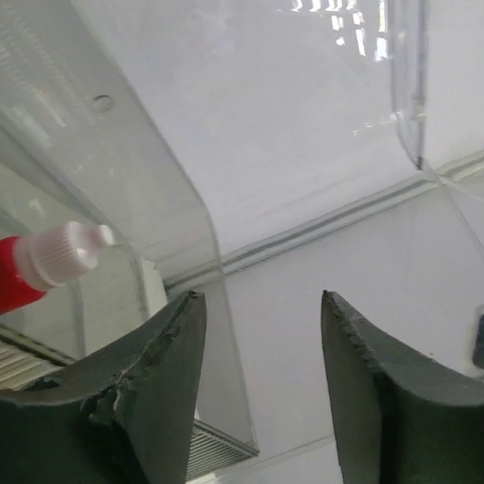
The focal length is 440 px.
Q1. How far from the camera would you say the red bottle near x=3, y=276 is?
A1. 12.2 cm

Q2. Relative to where the hand is now, is the white cap near x=56, y=254 left or right?
A2. Left

Q3. left or right of the jaws: the red bottle near x=3, y=276
A3. Left

